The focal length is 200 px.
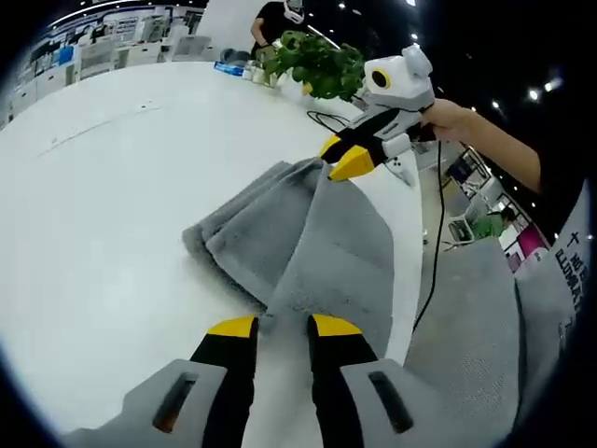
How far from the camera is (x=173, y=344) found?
0.103 metres

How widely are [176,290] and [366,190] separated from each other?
1.194ft

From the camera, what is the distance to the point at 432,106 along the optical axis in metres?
0.160

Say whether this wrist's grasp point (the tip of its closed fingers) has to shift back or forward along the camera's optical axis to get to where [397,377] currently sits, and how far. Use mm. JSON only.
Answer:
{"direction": "back", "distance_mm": 79}

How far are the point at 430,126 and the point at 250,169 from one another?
0.838ft

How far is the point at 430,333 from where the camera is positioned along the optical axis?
0.656 ft

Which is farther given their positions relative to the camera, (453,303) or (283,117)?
(283,117)

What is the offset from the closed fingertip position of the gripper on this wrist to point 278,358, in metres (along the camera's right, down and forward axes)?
(-0.008, 0.051, 0.004)

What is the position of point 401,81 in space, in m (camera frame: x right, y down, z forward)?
(0.122, -0.161, 0.150)

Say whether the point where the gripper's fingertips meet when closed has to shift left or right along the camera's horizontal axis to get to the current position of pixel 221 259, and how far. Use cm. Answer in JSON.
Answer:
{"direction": "left", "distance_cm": 4.8}

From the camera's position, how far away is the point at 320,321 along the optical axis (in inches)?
3.75

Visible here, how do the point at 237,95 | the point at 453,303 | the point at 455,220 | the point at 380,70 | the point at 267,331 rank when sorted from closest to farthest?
the point at 267,331
the point at 380,70
the point at 453,303
the point at 237,95
the point at 455,220

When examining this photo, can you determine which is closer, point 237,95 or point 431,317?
point 431,317

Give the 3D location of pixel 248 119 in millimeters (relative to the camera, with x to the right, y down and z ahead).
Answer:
(-91, -224, 362)

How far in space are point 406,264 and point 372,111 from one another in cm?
24.2

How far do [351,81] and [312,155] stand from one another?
398 millimetres

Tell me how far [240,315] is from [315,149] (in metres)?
0.352

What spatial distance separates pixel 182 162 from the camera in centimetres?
21.1

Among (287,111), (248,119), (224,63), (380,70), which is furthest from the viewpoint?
(224,63)

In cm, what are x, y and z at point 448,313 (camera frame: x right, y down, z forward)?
(23.9, 13.2, 21.0)

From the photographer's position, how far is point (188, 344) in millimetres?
109

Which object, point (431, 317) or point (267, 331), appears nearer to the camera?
point (267, 331)

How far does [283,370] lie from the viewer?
0.124m

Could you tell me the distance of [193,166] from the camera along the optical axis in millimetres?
215

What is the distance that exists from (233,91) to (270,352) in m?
0.603

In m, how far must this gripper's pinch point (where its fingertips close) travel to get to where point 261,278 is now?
0.026

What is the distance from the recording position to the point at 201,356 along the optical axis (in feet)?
0.197
